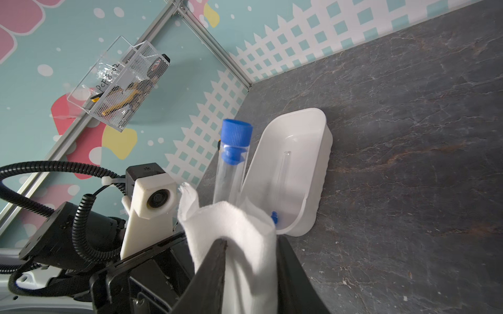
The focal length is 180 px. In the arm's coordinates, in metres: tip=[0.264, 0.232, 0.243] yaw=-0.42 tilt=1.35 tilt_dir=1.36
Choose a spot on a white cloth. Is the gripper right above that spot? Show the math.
White cloth: at (244, 225)
Where the gripper would land: (378, 308)
Error right in the picture ~ 0.015 m, ignoring height (the point only appears left of the landing spot because of the viewpoint)
Error up in the picture ~ 0.002 m
Picture right, in the arm's axes = (cos(yaw), sin(yaw)) = (cos(-0.42), sin(-0.42)) = (0.913, -0.408)
Picture up, in the arm's axes = (-sin(yaw), cos(yaw)) = (0.408, 0.913)
Move = error right * picture right + error up * picture up = 0.015 * (0.913, -0.408) + 0.002 * (0.408, 0.913) = (0.015, -0.004) m
New position = tip + move = (0.264, 0.232) + (0.015, -0.004) = (0.279, 0.228) m
Length of the move = sqrt(0.015**2 + (-0.004)**2) = 0.016 m
Lined up (within 0.02 m)? 0.016 < 0.02, so yes
